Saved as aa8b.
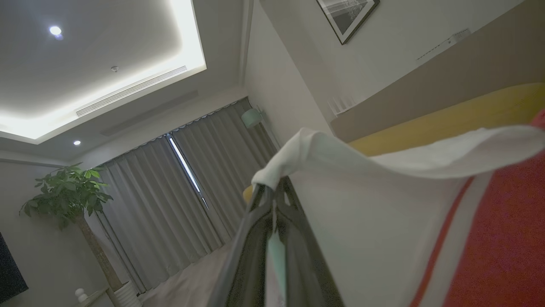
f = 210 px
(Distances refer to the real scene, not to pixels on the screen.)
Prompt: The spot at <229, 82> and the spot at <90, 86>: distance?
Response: About 6.0ft.

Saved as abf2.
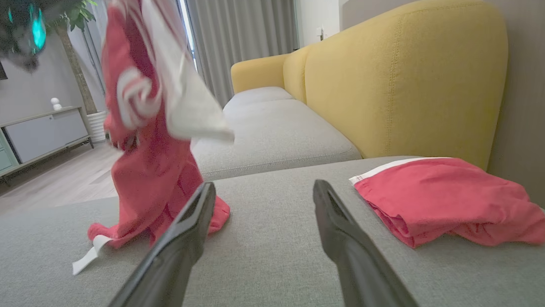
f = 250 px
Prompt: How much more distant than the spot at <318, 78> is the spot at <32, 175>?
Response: About 2.5ft.

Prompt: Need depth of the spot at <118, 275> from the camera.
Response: About 0.8ft.

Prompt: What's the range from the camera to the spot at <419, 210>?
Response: About 0.9ft.

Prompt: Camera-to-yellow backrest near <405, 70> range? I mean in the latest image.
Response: About 1.9ft.

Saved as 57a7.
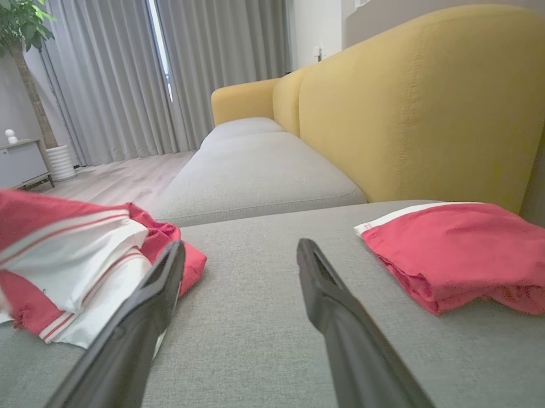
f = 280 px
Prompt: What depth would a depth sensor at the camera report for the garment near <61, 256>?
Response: About 0.9ft.

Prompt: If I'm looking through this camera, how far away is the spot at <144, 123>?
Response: About 11.4ft.

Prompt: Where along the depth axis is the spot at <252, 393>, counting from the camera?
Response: About 0.6ft.

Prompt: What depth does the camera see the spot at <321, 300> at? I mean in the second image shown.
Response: About 0.7ft.

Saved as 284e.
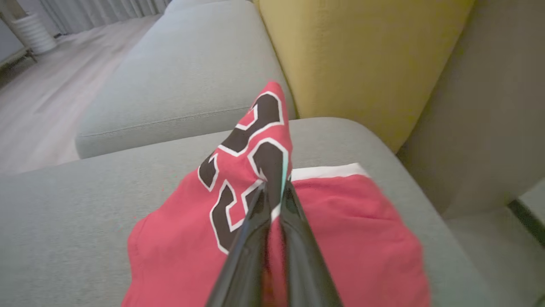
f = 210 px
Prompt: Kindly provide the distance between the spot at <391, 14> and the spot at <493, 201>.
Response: About 1.6ft.

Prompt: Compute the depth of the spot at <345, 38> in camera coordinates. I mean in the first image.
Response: About 5.0ft.

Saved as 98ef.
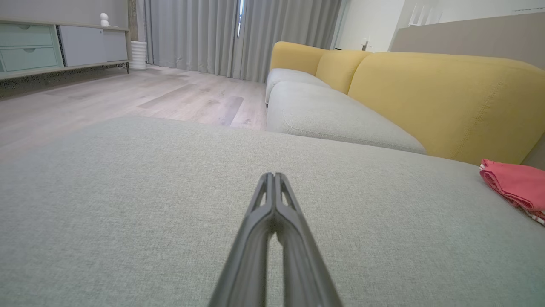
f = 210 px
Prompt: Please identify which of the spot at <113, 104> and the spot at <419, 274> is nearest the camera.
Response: The spot at <419, 274>.

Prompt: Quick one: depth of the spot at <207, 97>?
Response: About 7.0ft.

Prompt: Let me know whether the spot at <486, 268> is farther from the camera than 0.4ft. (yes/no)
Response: Yes.

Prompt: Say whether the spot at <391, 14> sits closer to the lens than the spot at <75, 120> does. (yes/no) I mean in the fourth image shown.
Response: Yes.

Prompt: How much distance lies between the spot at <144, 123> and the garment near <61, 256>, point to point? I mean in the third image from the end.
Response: About 12.1ft.

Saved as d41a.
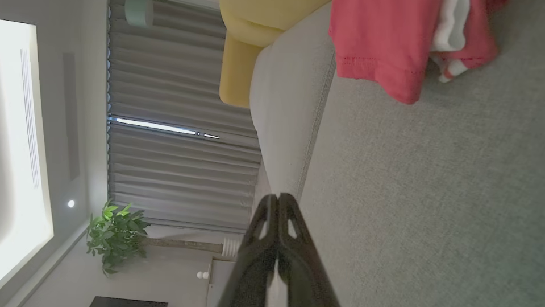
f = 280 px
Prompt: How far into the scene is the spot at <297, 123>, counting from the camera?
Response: About 2.1ft.

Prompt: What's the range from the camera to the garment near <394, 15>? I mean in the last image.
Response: About 0.6ft.

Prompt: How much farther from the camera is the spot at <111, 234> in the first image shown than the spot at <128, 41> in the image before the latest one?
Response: 2.2ft.

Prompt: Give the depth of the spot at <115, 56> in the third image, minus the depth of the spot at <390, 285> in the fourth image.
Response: 10.0ft.

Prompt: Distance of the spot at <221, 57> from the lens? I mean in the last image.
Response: About 11.5ft.

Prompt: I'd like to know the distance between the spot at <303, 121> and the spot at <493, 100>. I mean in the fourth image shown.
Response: About 1.1ft.

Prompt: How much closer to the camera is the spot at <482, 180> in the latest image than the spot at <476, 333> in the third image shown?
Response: 0.3ft.

